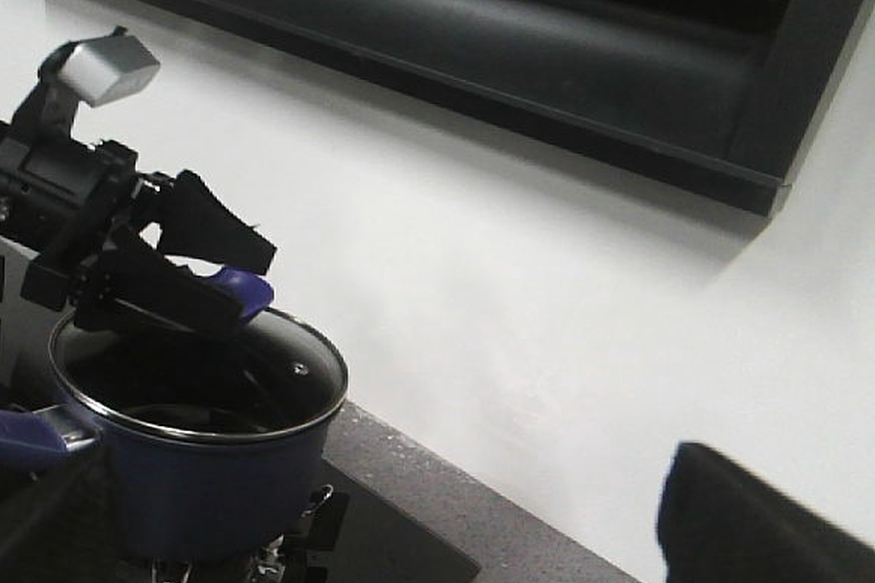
The approach depth from the fingertips to the lid at pixel (267, 383) is about 29.0 cm.
The left/right gap between the gripper fingers and the lid at pixel (267, 383) measures 7.6 cm left.
Of the dark range hood and the pot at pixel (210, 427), the fingers are closer to the pot.
